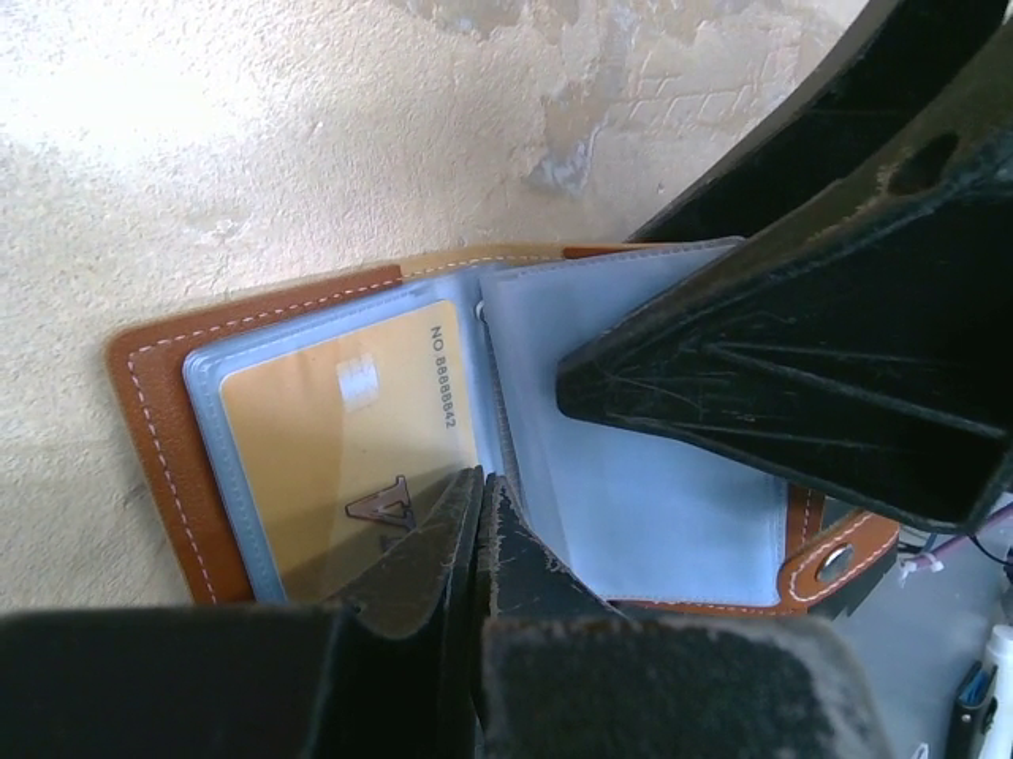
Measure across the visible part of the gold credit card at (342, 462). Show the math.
True span ≈ 5.1 cm
Opposite edges: (251, 494), (470, 419)
Span in pixels = √((470 − 251)² + (494 − 419)²) = 231 px
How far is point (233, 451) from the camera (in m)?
0.109
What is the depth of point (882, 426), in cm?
11.0
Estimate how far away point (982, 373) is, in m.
0.099
